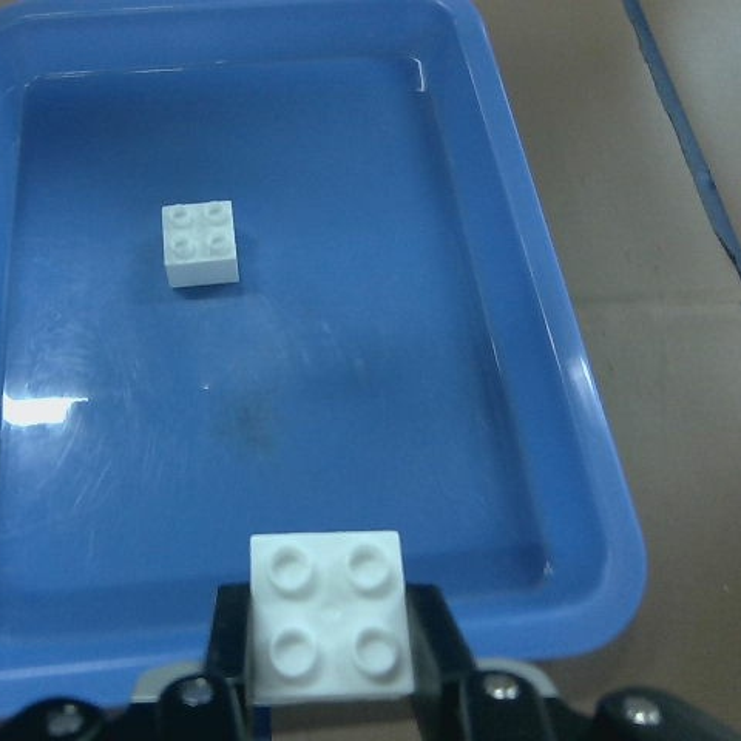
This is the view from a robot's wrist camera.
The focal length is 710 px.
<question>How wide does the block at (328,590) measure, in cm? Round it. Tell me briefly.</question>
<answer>Probably around 3 centimeters.</answer>
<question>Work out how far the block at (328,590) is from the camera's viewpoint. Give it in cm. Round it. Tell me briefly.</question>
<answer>Maybe 15 centimeters.</answer>
